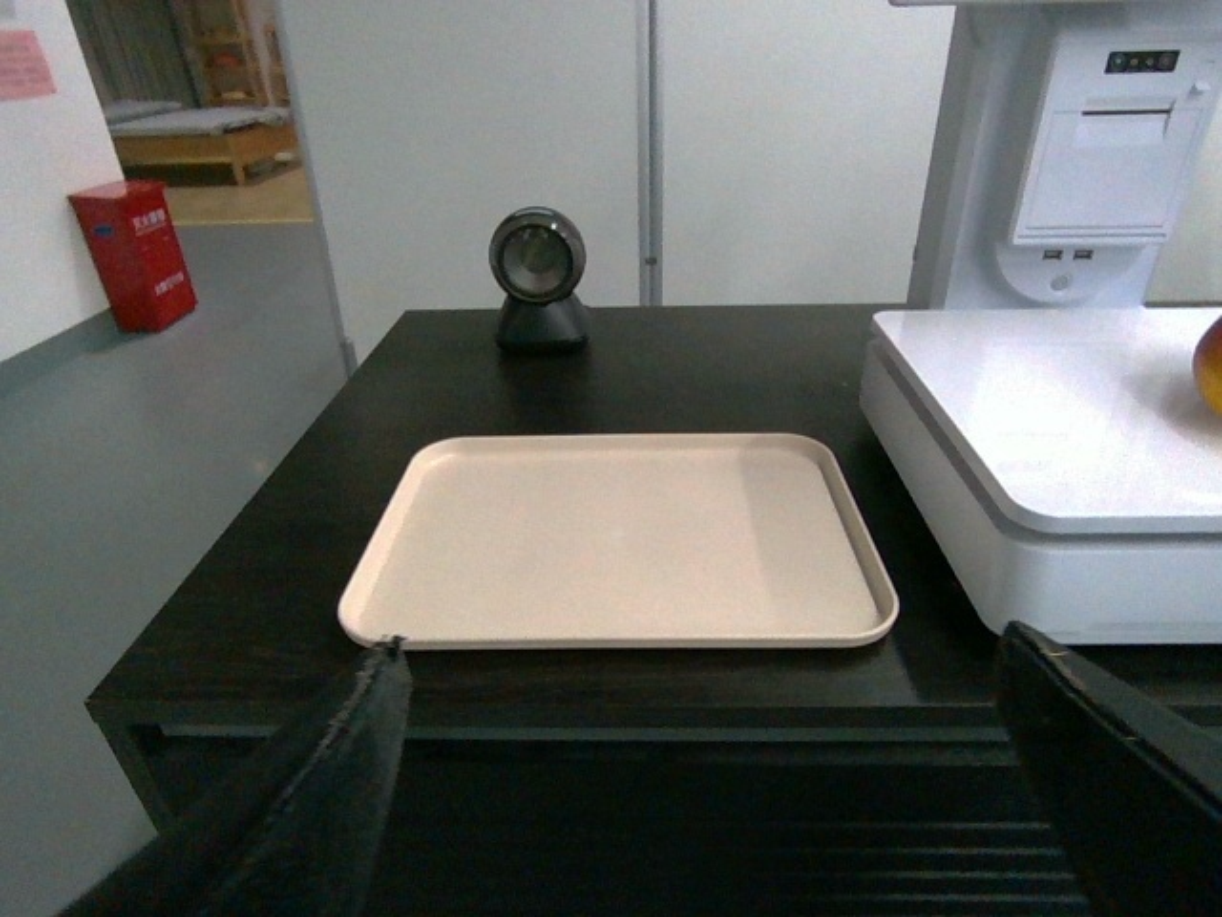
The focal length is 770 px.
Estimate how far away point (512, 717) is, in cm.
37.3
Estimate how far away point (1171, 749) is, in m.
0.074
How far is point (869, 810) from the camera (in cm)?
38.8
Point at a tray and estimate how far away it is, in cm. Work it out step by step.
Position in the image: (684, 539)
Opposite edges: (369, 542), (869, 540)
Size in pixels = sqrt((869 - 369)^2 + (542 - 540)^2) = 500 px
Actual size ≈ 30.0 cm
Depth = focal length * actual size / size in pixels = 770 * 30.0 / 500 = 46.2 cm
